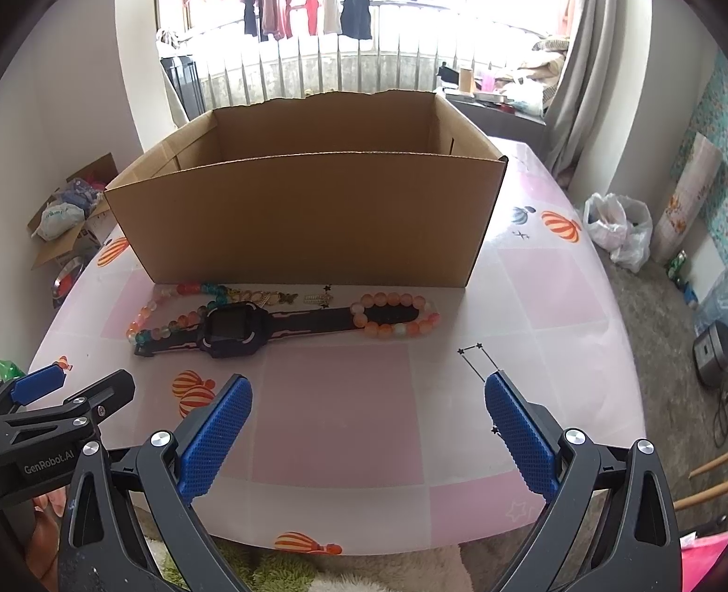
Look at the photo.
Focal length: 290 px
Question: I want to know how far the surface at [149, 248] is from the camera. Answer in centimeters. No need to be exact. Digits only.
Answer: 20

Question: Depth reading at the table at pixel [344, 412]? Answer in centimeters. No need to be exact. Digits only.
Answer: 16

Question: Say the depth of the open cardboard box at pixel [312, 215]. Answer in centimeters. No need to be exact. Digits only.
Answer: 18

